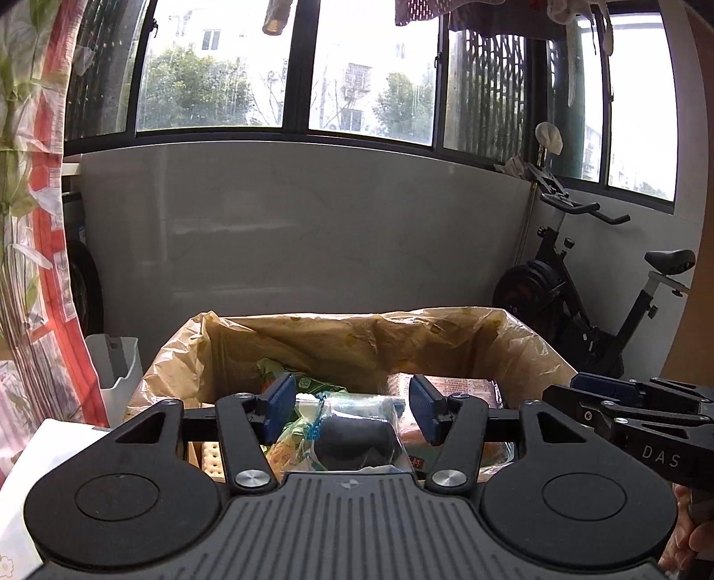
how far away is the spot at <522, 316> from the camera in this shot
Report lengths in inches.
60.8 inches.
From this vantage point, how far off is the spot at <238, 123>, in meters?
Maybe 1.237 meters.
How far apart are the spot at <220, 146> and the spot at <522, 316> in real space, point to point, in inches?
~62.8 inches
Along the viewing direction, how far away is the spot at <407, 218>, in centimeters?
Around 151.9 centimeters.
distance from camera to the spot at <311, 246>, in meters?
Close to 1.408 meters.
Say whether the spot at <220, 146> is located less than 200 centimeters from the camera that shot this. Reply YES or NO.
YES
